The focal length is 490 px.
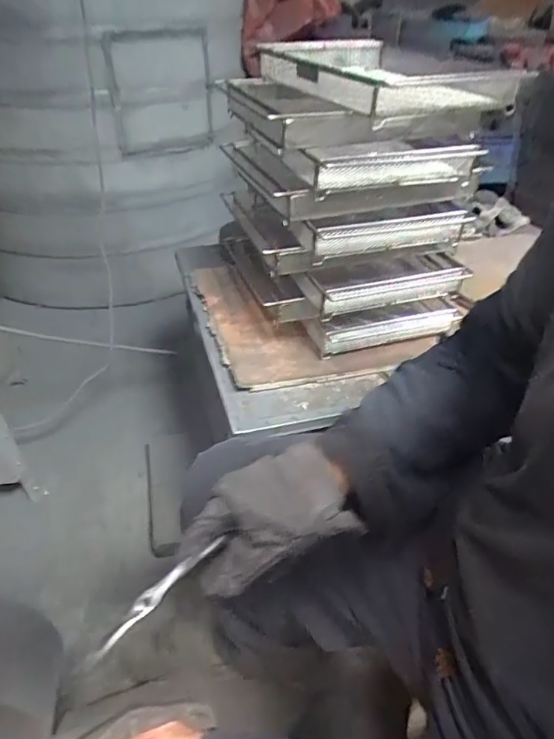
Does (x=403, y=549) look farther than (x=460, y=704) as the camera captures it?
Yes

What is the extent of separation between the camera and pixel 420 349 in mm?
815

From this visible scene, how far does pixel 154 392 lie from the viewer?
1.281 m

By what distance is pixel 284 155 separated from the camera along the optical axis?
0.640m

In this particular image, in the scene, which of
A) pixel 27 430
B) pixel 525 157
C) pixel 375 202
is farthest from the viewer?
pixel 525 157

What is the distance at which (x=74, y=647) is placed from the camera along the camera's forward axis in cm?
84.7

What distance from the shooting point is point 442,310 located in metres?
0.802

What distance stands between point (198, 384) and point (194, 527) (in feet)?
3.111

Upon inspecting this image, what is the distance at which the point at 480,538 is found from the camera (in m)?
0.359

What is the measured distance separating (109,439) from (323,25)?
179.4cm

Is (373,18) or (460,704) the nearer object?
(460,704)

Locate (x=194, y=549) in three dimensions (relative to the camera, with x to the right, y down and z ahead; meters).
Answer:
(-0.061, 0.134, 0.366)

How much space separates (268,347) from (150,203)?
0.955 metres

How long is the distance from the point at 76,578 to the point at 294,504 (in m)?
0.801

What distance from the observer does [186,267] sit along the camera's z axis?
44.41 inches

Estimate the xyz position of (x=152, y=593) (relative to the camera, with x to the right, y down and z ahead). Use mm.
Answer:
(-84, 150, 331)

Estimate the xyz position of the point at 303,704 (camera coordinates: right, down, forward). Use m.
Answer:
(0.043, 0.546, 0.803)

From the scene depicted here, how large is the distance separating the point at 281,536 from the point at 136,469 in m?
0.916

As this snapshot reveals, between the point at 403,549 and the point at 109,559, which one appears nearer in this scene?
the point at 403,549

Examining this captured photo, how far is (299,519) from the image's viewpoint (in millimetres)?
371

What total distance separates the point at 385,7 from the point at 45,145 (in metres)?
1.883

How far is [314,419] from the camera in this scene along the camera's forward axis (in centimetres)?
70.2

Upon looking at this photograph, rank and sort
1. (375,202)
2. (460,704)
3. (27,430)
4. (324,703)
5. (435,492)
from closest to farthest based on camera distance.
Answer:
(460,704)
(435,492)
(375,202)
(324,703)
(27,430)
